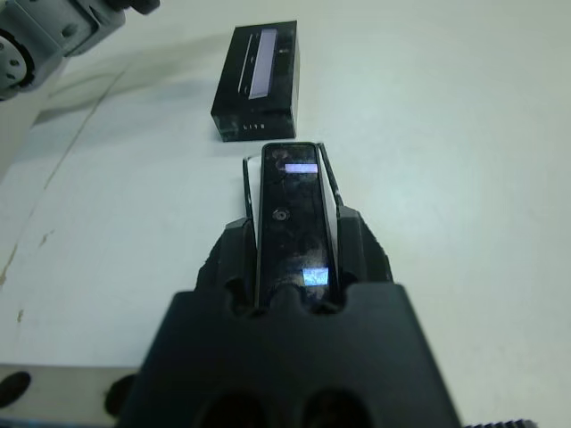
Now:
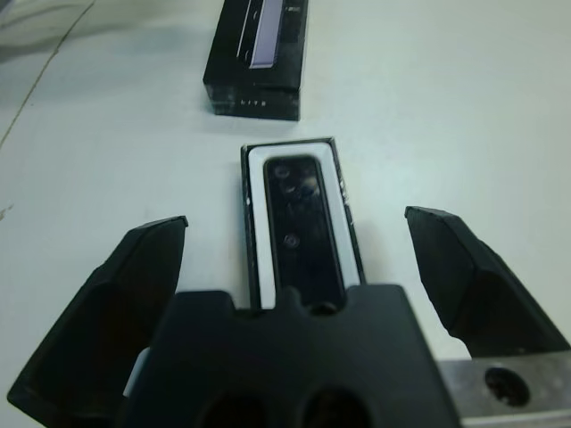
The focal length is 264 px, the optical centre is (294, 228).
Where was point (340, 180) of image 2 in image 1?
[329, 174]
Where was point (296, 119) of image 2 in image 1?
[292, 136]
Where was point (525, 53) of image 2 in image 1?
[503, 56]
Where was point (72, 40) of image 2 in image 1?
[107, 100]
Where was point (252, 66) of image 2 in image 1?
[250, 97]
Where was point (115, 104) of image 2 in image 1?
[141, 144]
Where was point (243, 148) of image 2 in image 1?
[244, 160]
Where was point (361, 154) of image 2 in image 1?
[354, 158]
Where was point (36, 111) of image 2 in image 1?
[77, 155]
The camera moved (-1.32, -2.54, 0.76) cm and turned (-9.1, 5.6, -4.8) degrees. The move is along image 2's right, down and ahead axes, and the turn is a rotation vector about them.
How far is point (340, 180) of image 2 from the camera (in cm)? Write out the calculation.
In image 1: (329, 174)
Lens distortion: small
Corrected for the turn = (329, 174) rotated by (9.1, -5.6, 4.8) degrees = (310, 131)
Parallax in y = 131 - 180 = -49 px
Pixels from centre = 131 - 228 = -97 px
Depth = (focal length × move down - pixels from centre × move ahead) / parallax = (264 × (-2.54) - (-97) × 0.76) / (-49) = (-670.56 - (-73.72)) / (-49) = -596.84 / (-49) = 12.2 cm
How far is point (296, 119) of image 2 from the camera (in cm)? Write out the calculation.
In image 1: (292, 136)
Lens distortion: small
Corrected for the turn = (292, 136) rotated by (9.1, -5.6, 4.8) degrees = (275, 84)
Parallax in y = 84 - 119 = -35 px
Pixels from centre = 84 - 228 = -144 px
Depth = (focal length × move down - pixels from centre × move ahead) / parallax = (264 × (-2.54) - (-144) × 0.76) / (-35) = (-670.56 - (-109.44)) / (-35) = -561.12 / (-35) = 16.0 cm
